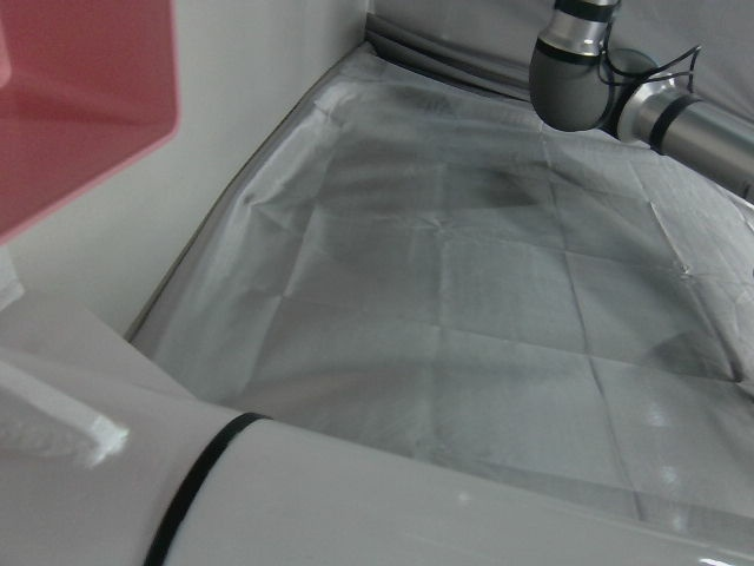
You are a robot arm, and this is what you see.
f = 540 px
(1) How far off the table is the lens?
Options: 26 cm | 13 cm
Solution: 26 cm
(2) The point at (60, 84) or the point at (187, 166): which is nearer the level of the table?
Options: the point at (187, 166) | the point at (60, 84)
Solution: the point at (187, 166)
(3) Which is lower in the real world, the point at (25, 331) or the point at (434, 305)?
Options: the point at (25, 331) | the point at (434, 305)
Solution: the point at (25, 331)
